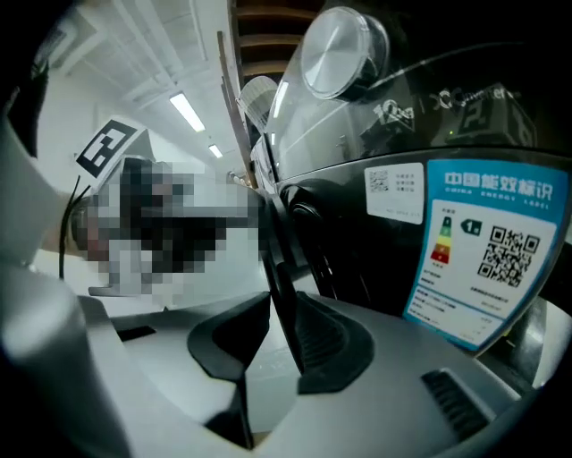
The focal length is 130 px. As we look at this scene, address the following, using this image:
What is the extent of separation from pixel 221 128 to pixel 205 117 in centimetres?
66.1

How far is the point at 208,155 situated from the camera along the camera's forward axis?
3.650 metres

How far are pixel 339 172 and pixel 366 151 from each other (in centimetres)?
4.3

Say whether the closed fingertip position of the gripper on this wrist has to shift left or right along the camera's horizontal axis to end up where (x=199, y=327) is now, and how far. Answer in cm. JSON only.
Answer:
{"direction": "left", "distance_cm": 3.5}

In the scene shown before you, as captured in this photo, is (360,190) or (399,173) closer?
(399,173)

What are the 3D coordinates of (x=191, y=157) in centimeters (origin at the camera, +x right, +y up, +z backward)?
(-228.8, 169.9, -264.1)

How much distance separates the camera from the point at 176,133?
199.9cm

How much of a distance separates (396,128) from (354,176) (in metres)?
0.055

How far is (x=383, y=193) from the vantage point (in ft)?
0.228

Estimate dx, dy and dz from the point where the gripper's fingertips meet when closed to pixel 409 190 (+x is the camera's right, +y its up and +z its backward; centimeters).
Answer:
(7.0, 7.3, 5.3)

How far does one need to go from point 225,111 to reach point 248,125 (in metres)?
1.670

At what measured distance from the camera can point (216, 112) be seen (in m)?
2.021

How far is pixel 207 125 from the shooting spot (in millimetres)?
2338

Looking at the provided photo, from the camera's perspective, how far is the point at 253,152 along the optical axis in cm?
95.3

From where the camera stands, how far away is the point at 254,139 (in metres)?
1.527

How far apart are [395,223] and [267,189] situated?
3.032 ft

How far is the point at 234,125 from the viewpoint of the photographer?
1.456 metres

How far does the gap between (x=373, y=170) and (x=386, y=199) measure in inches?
0.77

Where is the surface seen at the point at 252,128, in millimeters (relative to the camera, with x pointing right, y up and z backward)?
(-409, 1198, -1374)

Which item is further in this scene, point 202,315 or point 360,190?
point 360,190

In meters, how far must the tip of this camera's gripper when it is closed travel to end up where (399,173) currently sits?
0.117

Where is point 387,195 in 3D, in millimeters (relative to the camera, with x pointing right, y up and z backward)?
(59, 19, -67)

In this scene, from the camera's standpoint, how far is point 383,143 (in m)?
0.058
